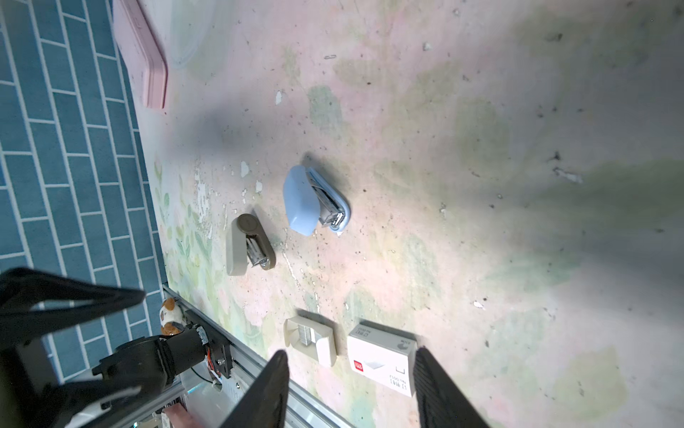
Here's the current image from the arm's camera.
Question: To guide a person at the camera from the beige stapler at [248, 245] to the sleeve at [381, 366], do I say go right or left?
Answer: Right

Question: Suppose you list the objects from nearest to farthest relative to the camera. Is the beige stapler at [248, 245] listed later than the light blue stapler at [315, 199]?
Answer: Yes

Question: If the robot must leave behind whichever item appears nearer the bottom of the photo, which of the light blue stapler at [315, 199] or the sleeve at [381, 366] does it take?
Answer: The light blue stapler

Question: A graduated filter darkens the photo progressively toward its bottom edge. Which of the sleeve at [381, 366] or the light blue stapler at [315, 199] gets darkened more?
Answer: The sleeve

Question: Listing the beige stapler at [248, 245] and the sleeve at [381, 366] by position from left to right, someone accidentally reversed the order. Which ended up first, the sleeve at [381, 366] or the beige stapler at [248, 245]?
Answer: The sleeve

